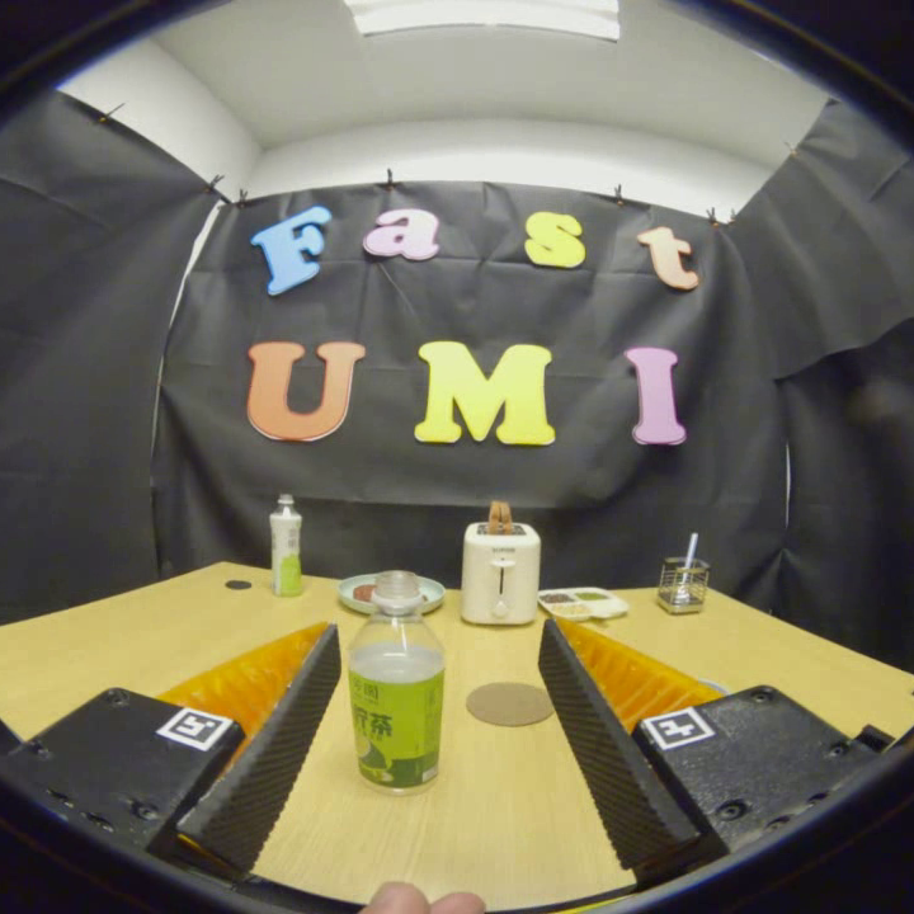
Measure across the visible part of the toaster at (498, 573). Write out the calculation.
Real span: about 12.3 cm
Endpoints: (463, 572), (539, 575)
Span in the image = sqrt((539 - 463)^2 + (575 - 572)^2) = 76 px
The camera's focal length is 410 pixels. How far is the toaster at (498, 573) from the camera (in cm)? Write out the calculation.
Depth = focal length * real span / span in the image = 410 * 12.3 / 76 = 66.4 cm
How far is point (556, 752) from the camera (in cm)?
26.2
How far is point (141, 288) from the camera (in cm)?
78.9
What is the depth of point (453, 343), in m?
1.025
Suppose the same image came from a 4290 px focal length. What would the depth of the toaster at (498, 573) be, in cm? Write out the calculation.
Depth = focal length * real span / span in the image = 4290 * 12.3 / 76 = 694.3 cm
